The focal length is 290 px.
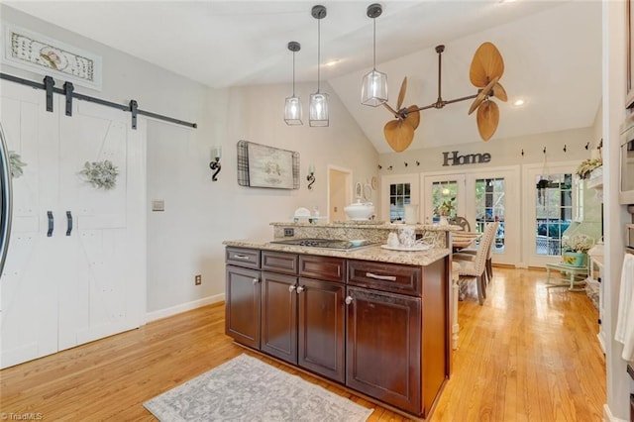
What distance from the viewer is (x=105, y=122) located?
265 centimetres

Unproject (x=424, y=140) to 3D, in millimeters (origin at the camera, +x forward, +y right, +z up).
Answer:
(6492, 2415, 1591)

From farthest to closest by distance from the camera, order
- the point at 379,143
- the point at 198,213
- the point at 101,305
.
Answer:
the point at 379,143 > the point at 198,213 > the point at 101,305

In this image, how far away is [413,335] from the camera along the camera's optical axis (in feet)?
4.98

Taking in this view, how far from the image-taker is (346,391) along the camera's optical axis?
181cm

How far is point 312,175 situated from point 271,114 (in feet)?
4.26

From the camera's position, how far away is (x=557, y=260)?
5.33 meters

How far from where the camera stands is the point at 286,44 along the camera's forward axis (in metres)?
2.93

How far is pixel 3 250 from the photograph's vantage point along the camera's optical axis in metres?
0.83

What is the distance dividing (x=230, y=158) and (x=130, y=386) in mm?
2613

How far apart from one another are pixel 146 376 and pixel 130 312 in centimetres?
103

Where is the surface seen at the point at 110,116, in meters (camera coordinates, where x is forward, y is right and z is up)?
(2.68, -1.92, 0.88)

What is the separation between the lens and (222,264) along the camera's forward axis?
3.72 metres

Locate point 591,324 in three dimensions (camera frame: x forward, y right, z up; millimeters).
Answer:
(2828, 2690, -1110)

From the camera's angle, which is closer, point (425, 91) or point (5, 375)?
point (5, 375)

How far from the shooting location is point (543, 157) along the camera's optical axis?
18.0 feet

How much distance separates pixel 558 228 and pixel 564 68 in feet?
9.35

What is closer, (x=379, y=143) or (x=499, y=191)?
(x=499, y=191)

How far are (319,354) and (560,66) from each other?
200 inches

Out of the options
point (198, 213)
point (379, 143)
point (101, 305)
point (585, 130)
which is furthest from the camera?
point (379, 143)

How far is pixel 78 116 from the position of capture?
2.49 m

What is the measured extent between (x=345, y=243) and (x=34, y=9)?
2.95 meters

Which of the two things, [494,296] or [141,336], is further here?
[494,296]
